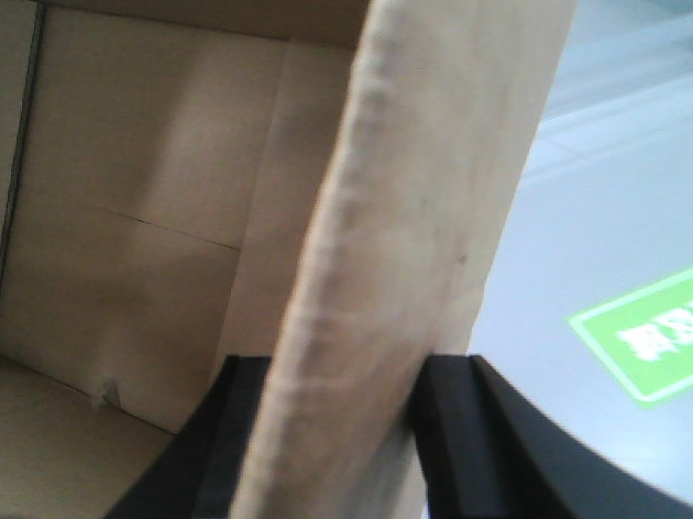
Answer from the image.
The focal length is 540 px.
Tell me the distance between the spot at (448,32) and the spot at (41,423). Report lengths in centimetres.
34.3 cm

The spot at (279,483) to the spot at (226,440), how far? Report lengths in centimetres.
1.7 cm

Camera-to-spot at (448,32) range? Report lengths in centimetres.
7.7 cm

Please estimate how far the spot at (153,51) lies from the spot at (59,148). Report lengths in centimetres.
9.8 cm

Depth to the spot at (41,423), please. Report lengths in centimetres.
32.8 cm

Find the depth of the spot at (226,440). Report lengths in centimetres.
8.0 cm

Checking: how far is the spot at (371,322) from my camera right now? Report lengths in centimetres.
7.3 cm

